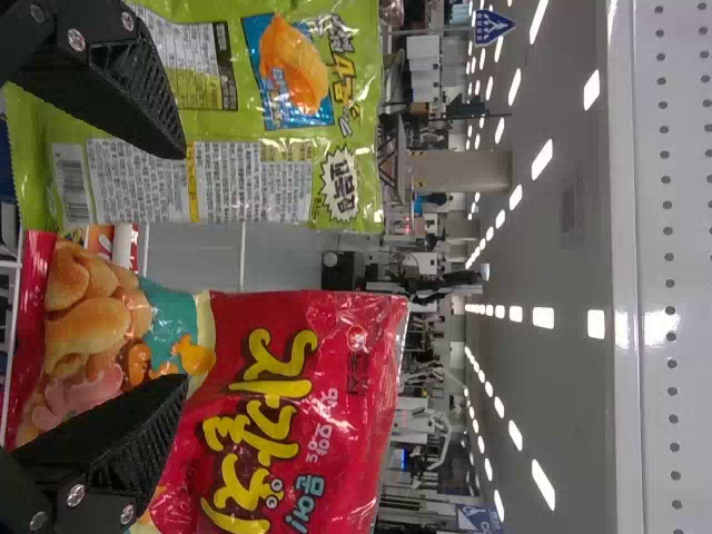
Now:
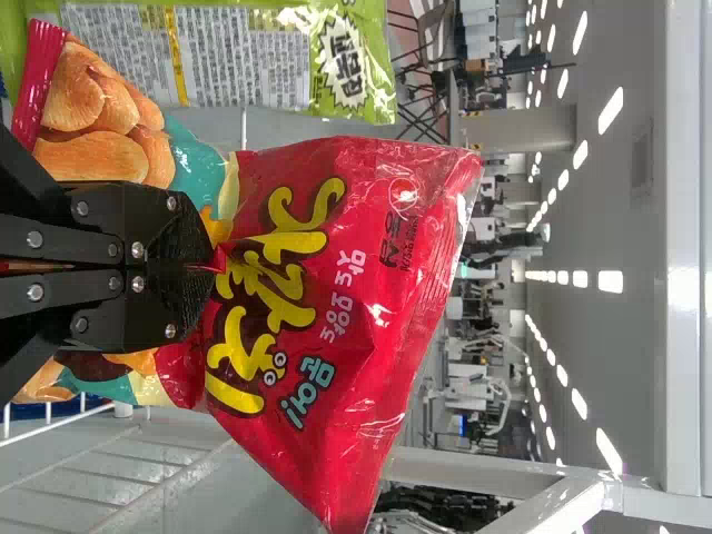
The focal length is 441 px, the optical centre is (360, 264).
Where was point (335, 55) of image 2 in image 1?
[333, 178]
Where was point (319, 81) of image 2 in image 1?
[318, 201]
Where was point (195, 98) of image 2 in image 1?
[205, 218]
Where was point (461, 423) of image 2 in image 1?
[402, 457]
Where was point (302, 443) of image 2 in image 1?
out of view
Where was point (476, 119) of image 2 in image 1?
[421, 159]
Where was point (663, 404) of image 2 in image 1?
[613, 502]
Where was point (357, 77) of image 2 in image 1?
[351, 195]
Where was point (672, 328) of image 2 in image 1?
[619, 437]
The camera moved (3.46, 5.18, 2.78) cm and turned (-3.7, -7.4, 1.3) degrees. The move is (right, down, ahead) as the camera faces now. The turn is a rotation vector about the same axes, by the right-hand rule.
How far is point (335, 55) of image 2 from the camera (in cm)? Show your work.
In image 1: (333, 178)
Lens distortion: small
Without the rotation = (333, 178) rotated by (3.7, 7.4, -1.3) degrees = (388, 148)
Parallax in y = 148 − 55 = 93 px
Pixels from centre = 148 − 264 = -116 px
Depth = (focal length × move down − pixels from centre × move ahead) / parallax = (441 × 5.18 − (-116) × 2.78) / 93 = (2284.38 − (-322.48)) / 93 = 2606.86 / 93 = 28.0 cm
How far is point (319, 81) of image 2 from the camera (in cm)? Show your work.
In image 1: (318, 201)
Lens distortion: small
Without the rotation = (318, 201) rotated by (3.7, 7.4, -1.3) degrees = (373, 172)
Parallax in y = 172 − 81 = 91 px
Pixels from centre = 172 − 264 = -92 px
Depth = (focal length × move down − pixels from centre × move ahead) / parallax = (441 × 5.18 − (-92) × 2.78) / 91 = (2284.38 − (-255.76)) / 91 = 2540.14 / 91 = 27.9 cm
